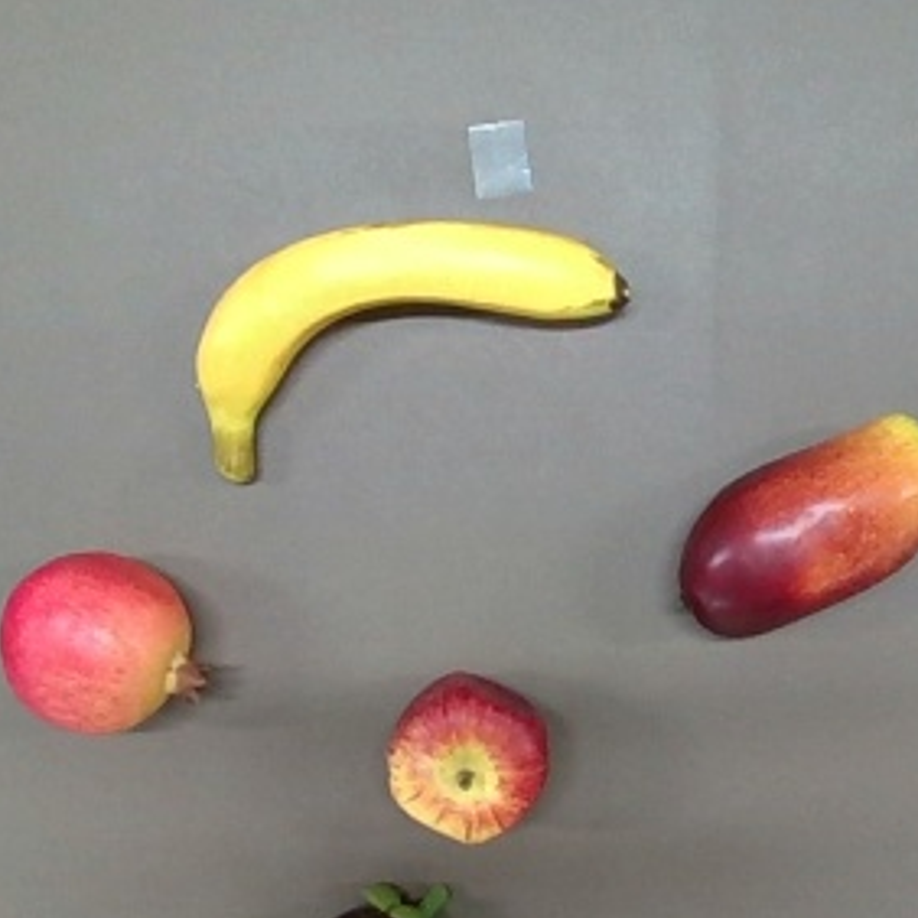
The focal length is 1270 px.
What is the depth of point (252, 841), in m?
0.594
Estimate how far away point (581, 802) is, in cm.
58.5
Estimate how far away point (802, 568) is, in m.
0.506
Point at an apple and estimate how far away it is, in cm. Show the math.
Pixel: (467, 753)
Edges: (433, 829), (505, 687)
Span in the image = sqrt((505 - 433)^2 + (829 - 687)^2) = 159 px
Physical span: about 6.7 cm
Distance = focal length * physical span / span in the image = 1270 * 6.7 / 159 = 53.5 cm
